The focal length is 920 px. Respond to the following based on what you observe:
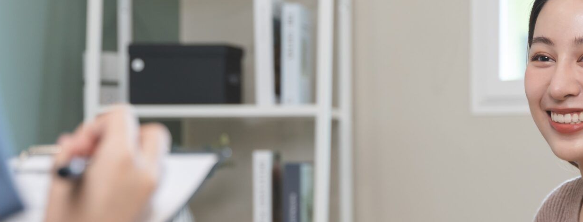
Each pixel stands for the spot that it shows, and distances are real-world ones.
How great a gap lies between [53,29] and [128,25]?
23 cm

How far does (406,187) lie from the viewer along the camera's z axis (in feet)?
8.64

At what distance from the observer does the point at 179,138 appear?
292 centimetres

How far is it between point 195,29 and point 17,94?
72cm

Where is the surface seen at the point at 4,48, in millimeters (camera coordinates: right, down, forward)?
(-685, -148, 2297)

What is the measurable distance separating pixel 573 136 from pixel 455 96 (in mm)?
1261

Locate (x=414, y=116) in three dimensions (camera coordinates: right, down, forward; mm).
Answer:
(353, 15, 2619)

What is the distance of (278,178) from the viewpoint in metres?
2.52

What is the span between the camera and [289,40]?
8.05ft

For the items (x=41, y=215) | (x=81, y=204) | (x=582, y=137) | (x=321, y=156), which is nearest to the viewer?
(x=81, y=204)

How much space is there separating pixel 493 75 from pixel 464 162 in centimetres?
26

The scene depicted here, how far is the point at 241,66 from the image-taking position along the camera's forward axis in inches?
105

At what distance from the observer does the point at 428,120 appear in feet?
8.53

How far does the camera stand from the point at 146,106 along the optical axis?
2519mm

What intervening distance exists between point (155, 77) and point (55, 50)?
27 cm

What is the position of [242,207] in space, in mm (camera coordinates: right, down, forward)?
(-150, 297, 2845)

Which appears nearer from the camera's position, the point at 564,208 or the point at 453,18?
the point at 564,208

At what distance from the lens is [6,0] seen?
2305mm

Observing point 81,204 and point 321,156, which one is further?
point 321,156

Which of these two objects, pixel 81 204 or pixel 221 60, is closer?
pixel 81 204

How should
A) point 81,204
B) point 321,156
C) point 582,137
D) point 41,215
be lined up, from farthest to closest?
point 321,156 > point 582,137 > point 41,215 > point 81,204

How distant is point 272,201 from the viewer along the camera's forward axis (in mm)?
2502

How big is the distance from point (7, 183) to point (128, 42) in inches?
91.1
